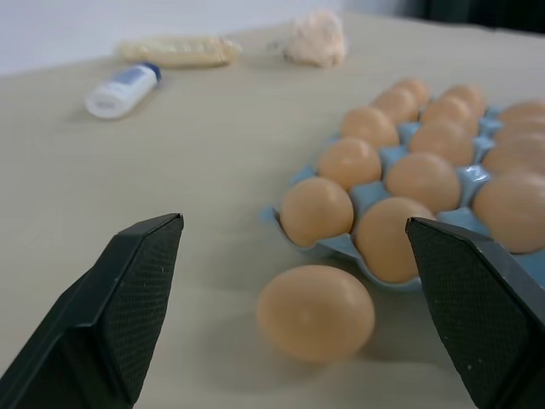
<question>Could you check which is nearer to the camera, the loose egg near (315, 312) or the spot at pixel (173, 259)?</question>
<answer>the spot at pixel (173, 259)</answer>
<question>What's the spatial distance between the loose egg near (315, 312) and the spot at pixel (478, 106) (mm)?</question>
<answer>250mm</answer>
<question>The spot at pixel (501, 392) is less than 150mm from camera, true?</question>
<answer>yes</answer>
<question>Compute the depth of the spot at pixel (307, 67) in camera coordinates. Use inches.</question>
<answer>20in</answer>
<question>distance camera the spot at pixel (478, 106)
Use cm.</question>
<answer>28cm</answer>
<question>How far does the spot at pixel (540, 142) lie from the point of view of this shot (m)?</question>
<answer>0.20m</answer>
